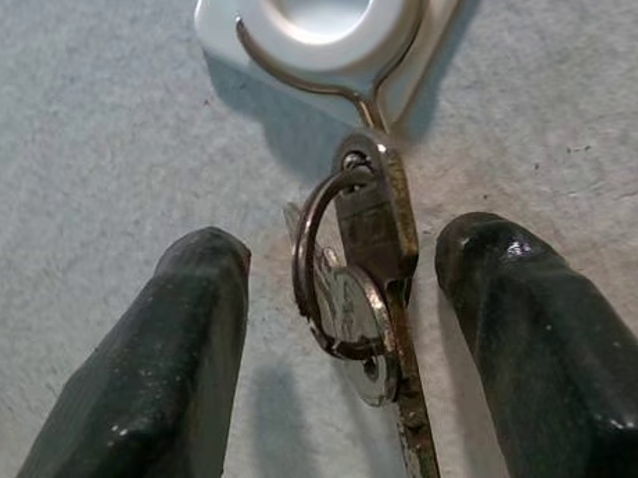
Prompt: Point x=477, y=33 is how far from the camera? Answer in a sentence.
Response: Point x=477, y=33 sits about 9.1cm away.

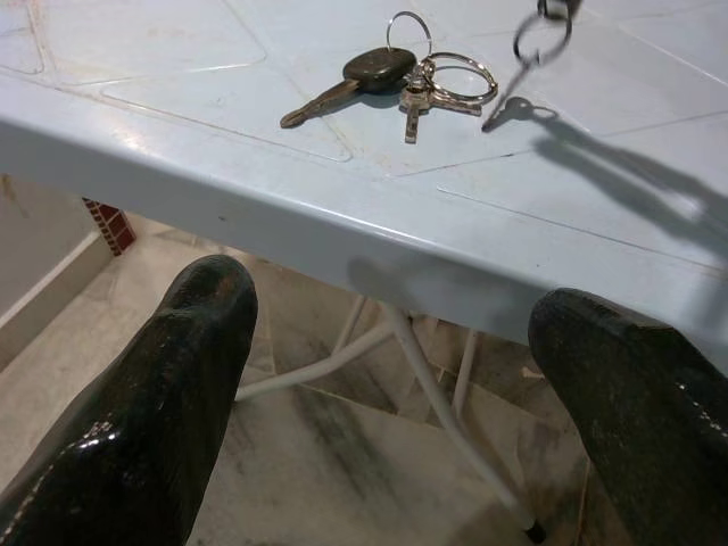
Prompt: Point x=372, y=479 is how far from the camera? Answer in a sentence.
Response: Point x=372, y=479 sits about 83.2cm away.

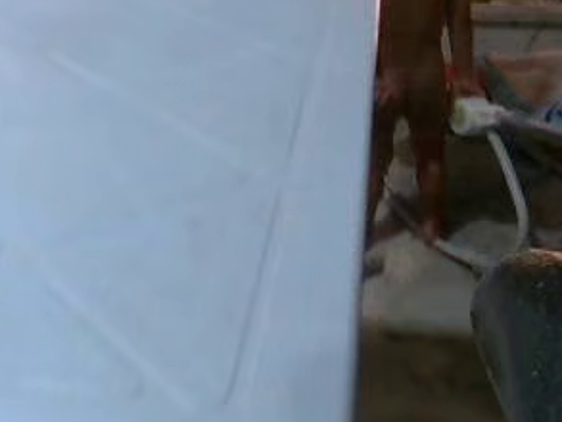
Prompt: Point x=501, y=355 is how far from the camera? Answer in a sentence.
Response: Point x=501, y=355 sits about 10.2cm away.

